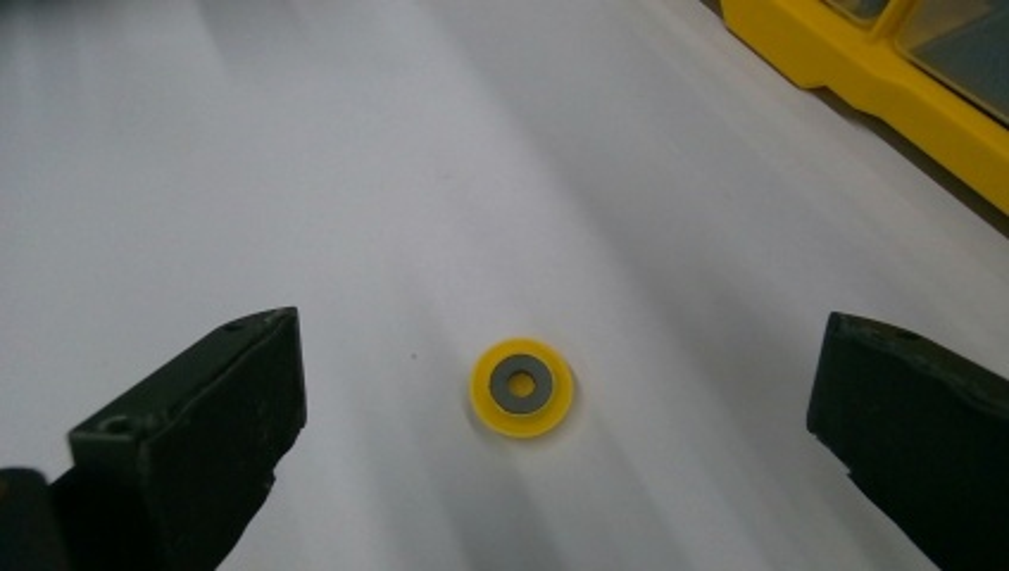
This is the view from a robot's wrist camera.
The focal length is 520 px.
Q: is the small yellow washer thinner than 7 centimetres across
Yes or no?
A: Yes
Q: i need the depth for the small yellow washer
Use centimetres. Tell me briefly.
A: Its depth is about 15.3 centimetres.
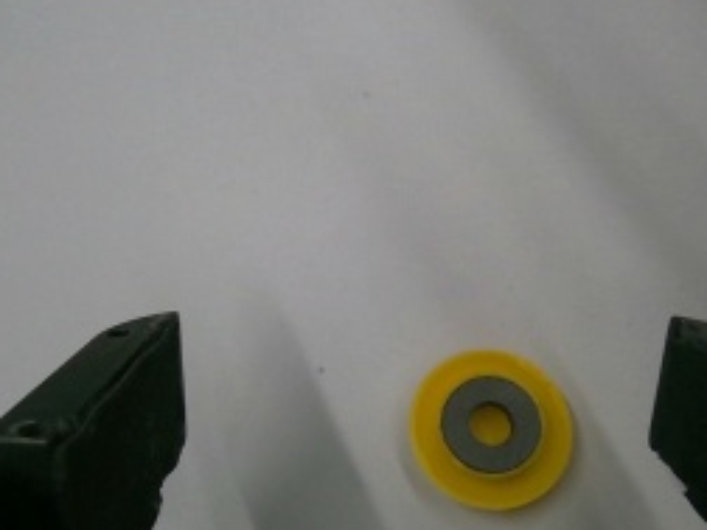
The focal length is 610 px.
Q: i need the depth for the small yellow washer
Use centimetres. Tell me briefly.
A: Its depth is about 10.9 centimetres.
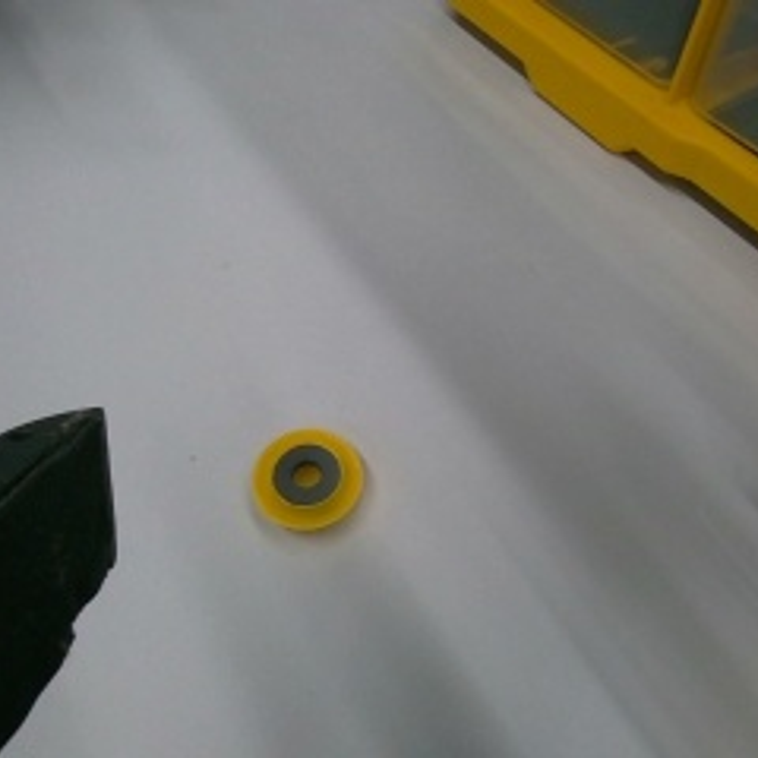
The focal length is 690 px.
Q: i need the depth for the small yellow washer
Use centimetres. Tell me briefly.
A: Its depth is about 19.0 centimetres.
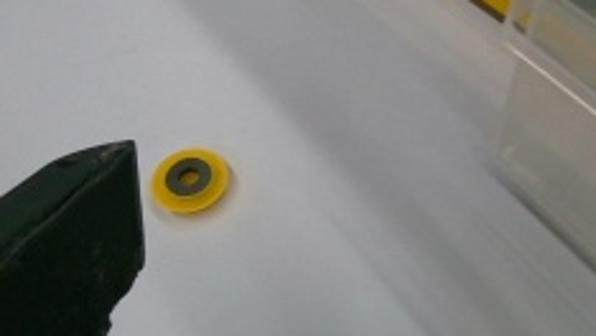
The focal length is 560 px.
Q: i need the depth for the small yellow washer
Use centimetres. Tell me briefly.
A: Its depth is about 21.7 centimetres.
